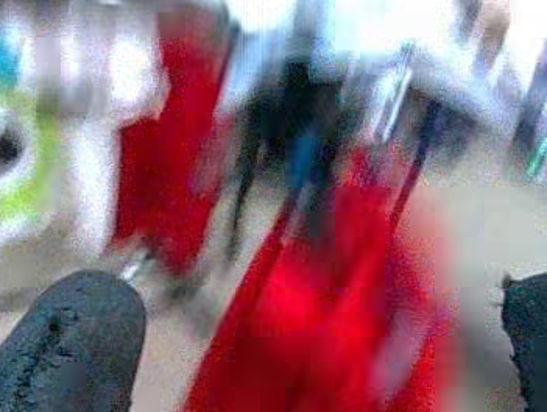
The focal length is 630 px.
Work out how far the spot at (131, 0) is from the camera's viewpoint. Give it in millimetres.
307mm
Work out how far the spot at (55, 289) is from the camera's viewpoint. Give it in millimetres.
87mm
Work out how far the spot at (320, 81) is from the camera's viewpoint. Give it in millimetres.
302mm
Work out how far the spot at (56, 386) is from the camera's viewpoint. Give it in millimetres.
68mm
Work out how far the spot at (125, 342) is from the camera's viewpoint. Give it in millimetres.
85mm
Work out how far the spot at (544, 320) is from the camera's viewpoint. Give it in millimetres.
86mm
